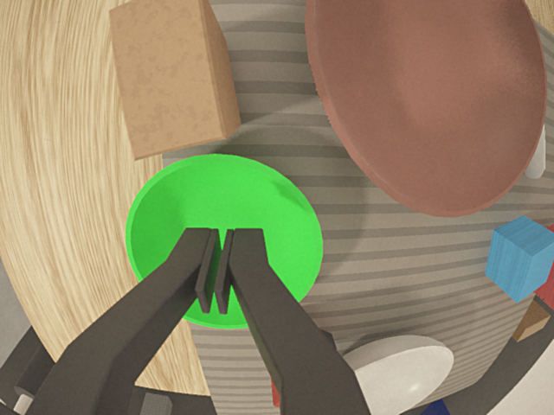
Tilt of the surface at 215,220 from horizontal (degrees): 0°
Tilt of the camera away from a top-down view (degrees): 21°
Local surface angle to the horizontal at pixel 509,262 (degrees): 90°
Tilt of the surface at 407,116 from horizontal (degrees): 0°
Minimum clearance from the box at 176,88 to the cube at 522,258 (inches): 8 inches
